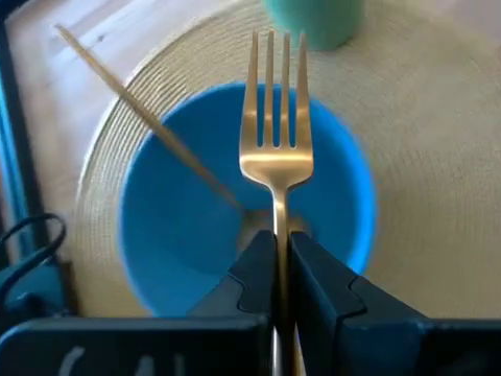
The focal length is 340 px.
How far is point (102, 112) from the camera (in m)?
0.33
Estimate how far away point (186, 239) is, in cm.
23.3
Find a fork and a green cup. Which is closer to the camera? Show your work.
Fork: pixel (277, 166), depth ≈ 11.6 cm
Green cup: pixel (328, 19), depth ≈ 20.8 cm
Comparison: 11.6 < 20.8
Answer: fork
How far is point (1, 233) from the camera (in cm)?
33.6
